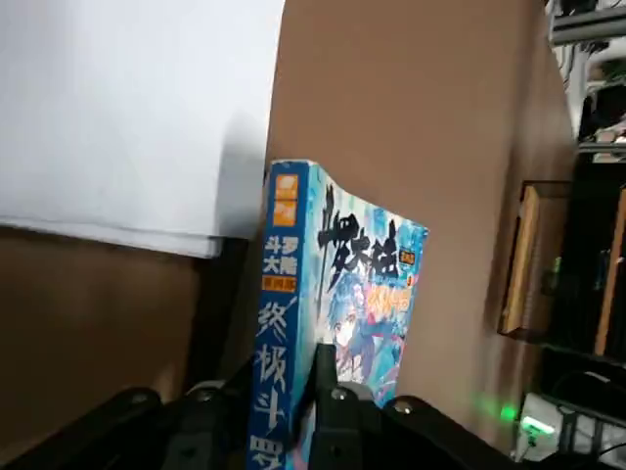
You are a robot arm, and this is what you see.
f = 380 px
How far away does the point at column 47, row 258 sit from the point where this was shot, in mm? I'd say 114 mm.
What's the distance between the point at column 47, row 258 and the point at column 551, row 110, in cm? ~104.1 cm
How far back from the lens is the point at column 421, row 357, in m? I'd say 0.393 m.
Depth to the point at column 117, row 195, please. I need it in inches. 5.0 in.
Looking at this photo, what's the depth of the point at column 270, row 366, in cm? Looks like 11.4 cm.
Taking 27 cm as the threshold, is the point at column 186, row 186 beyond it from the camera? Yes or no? no
